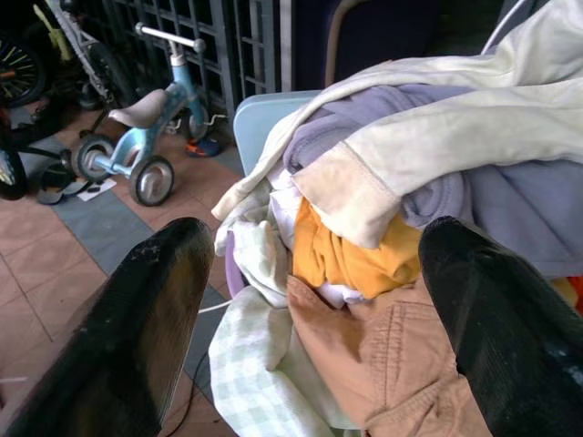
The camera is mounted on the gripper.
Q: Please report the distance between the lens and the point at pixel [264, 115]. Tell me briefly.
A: 0.502 metres or so.
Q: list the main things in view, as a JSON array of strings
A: ["gripper fingers", "pile of clothes", "light blue ride-on trike", "bicycle wheels", "metal gate", "tiled floor"]
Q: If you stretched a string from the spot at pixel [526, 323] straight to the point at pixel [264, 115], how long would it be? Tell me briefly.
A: Around 0.473 metres, point to point.
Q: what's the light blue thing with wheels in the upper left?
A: a small kids' ride-on trike
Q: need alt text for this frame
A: A black two-fingered gripper reaches toward a pile of clothes, with a child's ride-on and bike parts on the tiled floor behind.
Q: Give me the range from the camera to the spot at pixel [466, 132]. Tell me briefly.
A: 0.225 metres.
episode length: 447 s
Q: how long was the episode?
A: 447 s
